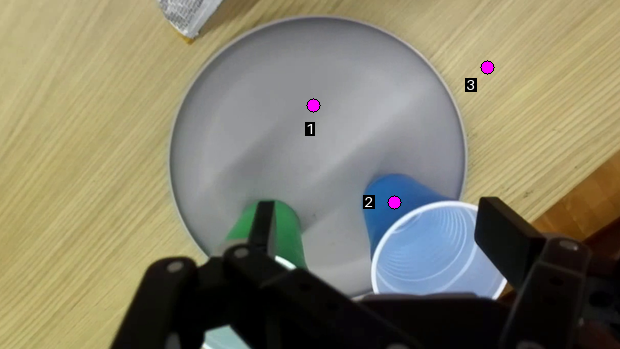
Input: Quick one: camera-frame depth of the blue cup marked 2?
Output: 274 millimeters
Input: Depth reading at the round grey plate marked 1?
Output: 323 millimeters
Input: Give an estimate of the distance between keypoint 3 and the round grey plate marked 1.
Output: 149 millimeters
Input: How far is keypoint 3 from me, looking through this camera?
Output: 317 millimeters
